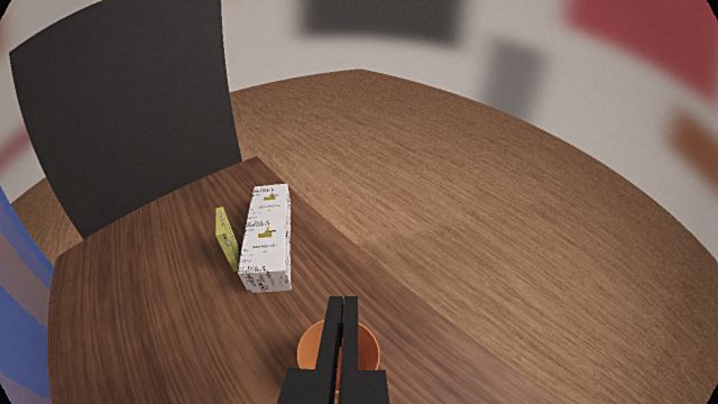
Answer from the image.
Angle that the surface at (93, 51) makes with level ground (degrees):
90
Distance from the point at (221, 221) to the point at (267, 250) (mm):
77
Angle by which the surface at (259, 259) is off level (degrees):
0
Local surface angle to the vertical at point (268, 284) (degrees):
0
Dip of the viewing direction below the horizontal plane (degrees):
39
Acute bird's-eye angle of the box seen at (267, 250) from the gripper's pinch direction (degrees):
80
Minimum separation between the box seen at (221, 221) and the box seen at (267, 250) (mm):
16
